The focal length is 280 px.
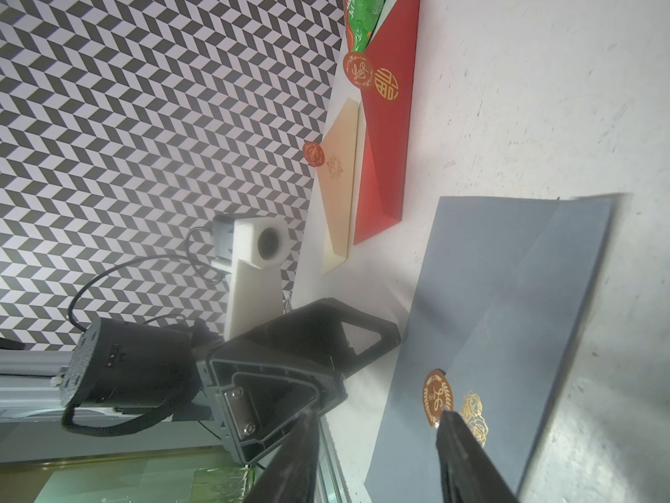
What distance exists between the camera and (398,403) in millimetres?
187

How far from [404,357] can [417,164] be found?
0.443 ft

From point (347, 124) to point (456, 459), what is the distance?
37.0cm

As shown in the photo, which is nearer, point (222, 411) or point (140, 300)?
point (222, 411)

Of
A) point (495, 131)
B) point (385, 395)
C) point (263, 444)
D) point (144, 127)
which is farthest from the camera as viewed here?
point (144, 127)

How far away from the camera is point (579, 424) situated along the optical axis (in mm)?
86

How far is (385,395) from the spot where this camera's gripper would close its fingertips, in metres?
0.12

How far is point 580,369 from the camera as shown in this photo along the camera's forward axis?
89 millimetres

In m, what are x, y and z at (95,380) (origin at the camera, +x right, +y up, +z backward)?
(-0.159, -0.081, -0.202)

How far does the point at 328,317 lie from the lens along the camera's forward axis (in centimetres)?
21.6

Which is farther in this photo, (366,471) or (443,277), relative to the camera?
(366,471)

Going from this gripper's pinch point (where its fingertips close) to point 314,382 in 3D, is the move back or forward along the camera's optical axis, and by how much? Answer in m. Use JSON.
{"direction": "forward", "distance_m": 0.055}

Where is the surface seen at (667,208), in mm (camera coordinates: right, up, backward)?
(100, 13, -75)

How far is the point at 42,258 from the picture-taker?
0.55m

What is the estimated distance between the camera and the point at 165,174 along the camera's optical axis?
0.58m

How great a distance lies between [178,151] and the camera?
22.81 inches

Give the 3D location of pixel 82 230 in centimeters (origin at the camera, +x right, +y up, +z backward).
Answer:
(-44.8, 3.4, -55.4)

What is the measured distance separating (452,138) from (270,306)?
0.17m

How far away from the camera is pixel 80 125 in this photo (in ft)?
1.72

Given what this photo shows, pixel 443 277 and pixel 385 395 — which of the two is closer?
pixel 443 277

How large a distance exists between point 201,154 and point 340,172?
0.37 metres

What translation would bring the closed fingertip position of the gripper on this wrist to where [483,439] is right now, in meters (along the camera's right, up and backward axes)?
(0.058, -0.026, -0.027)

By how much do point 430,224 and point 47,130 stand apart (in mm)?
646

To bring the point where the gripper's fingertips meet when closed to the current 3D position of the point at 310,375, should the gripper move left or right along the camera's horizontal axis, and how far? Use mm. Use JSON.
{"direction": "left", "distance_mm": 23}

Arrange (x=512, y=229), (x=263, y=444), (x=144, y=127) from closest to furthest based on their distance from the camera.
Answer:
(x=512, y=229), (x=263, y=444), (x=144, y=127)

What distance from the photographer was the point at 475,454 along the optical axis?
2.62 inches

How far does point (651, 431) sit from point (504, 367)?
0.05m
